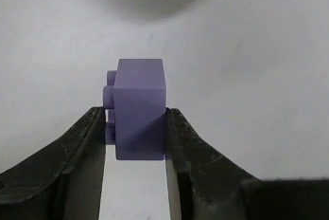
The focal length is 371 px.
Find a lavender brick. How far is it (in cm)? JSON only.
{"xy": [139, 107], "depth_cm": 13.8}
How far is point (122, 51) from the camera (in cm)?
35.9
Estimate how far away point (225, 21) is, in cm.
40.2
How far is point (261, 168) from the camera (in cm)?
40.6
